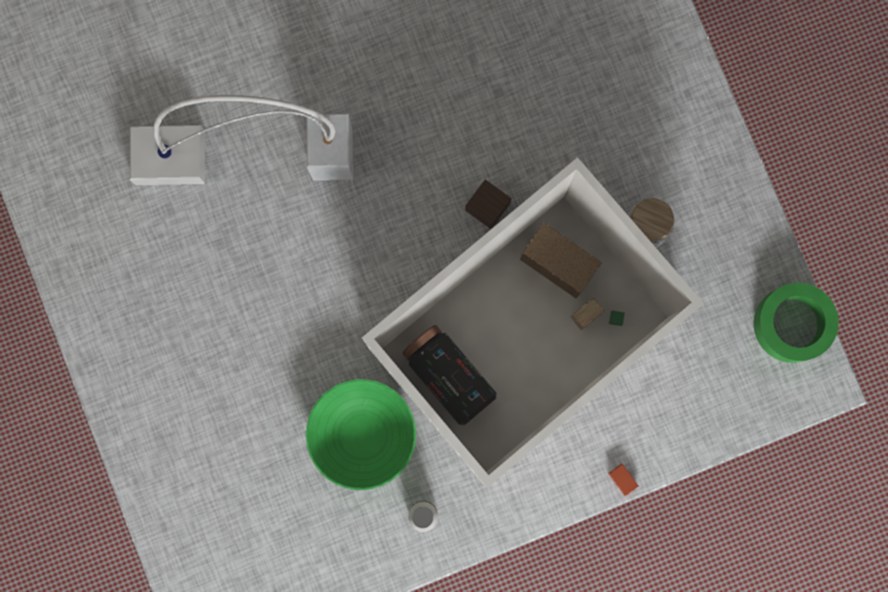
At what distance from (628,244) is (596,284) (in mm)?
152

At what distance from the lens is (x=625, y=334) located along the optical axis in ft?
7.27

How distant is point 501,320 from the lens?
2218mm

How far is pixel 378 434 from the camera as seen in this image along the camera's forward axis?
219.9cm

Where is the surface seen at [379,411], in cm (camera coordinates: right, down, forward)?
(-9.5, 17.0, 220.0)

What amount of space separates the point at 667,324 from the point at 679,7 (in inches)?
21.70

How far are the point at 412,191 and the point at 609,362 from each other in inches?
15.28

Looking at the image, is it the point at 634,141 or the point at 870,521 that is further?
the point at 870,521

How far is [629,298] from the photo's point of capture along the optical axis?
2221 millimetres

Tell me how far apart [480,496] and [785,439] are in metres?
0.88

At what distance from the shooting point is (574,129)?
2.25 metres

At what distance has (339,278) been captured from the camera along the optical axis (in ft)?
7.31

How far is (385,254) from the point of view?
2.23 meters

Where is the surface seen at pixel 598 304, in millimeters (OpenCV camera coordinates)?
(227, 13, 2186)

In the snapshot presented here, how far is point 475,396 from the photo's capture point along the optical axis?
7.004 feet

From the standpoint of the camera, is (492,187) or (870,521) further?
(870,521)

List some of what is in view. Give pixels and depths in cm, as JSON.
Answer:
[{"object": "bowl", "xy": [361, 435], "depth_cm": 219.8}]
